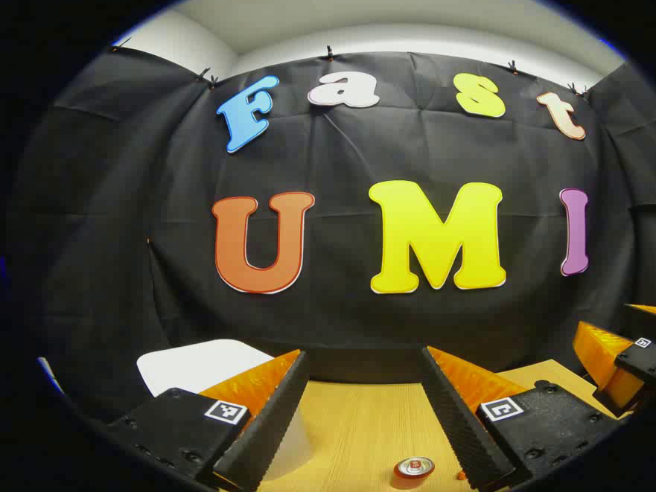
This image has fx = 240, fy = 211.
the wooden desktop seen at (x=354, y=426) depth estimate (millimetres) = 387
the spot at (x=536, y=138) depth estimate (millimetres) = 432
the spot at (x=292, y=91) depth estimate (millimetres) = 669
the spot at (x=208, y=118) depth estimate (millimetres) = 708
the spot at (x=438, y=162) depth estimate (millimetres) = 533
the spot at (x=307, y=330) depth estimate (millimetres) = 570
